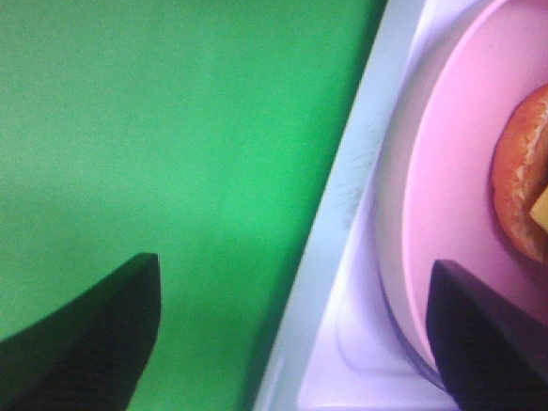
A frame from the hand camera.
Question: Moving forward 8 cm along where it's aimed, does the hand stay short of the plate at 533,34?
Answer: yes

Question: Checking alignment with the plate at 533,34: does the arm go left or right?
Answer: right

